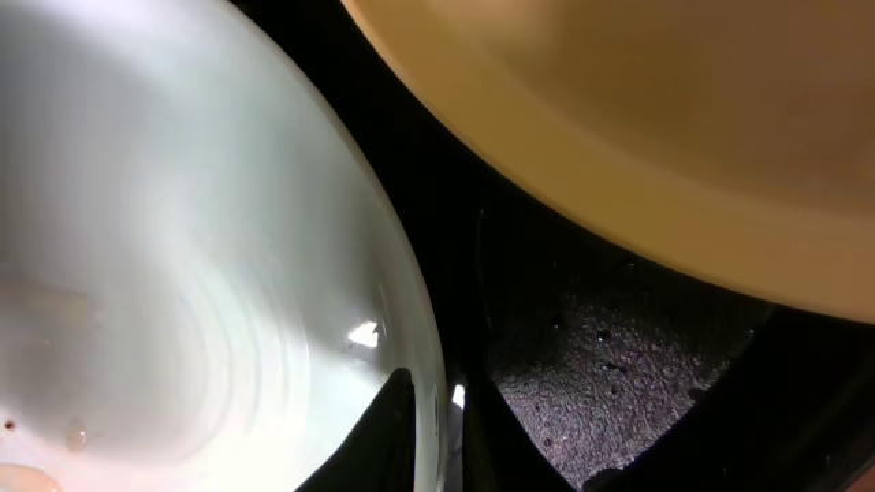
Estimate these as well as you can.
(1) Figure out the distance from the fingertips to the yellow plate at <656, 125>.
Solution: 6.9cm.
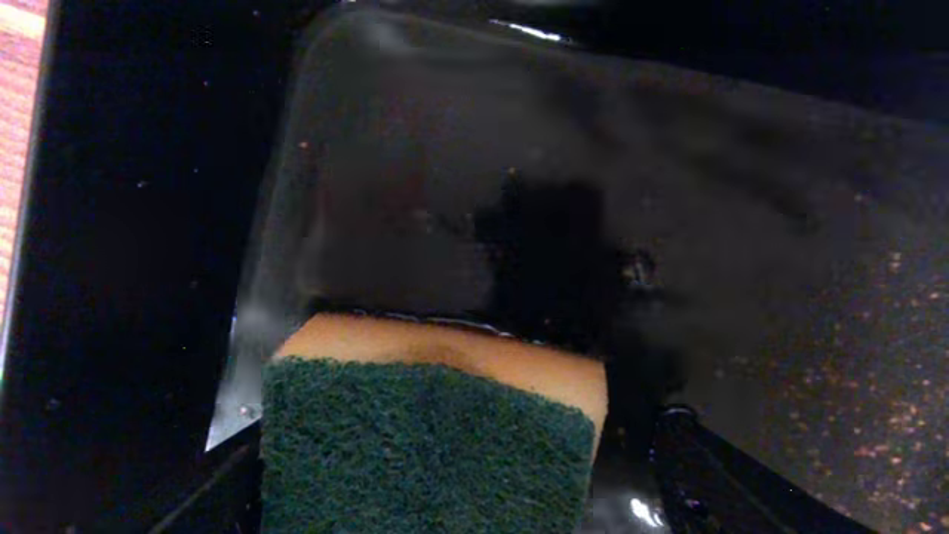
(2) Figure out the distance from the fingertips to the sponge at <432, 447>.
Solution: 2.1cm.
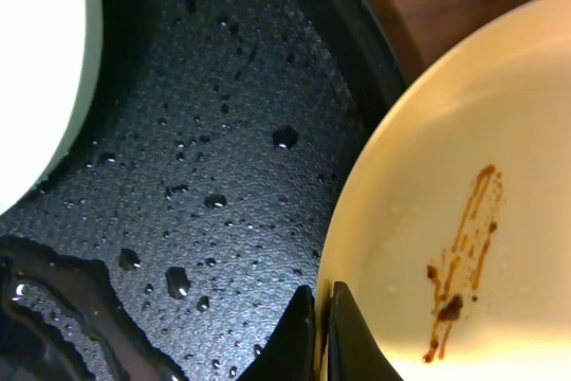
(3) Figure out the distance from the fingertips to the smeared yellow plate at <511, 191>.
Solution: 7.7cm.
